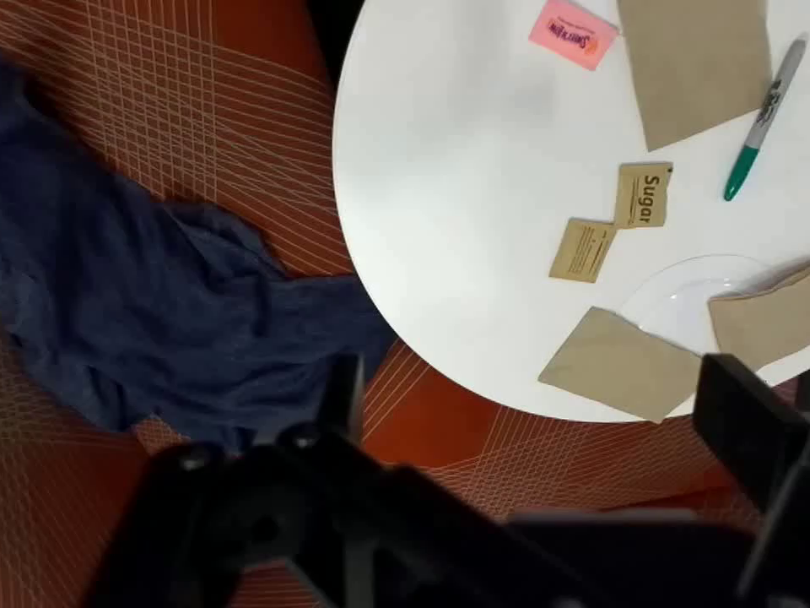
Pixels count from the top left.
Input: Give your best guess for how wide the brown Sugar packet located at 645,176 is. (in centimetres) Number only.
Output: 4.5
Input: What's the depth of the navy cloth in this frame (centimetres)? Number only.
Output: 83.8
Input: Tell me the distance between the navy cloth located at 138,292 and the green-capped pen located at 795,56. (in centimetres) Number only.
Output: 77.8
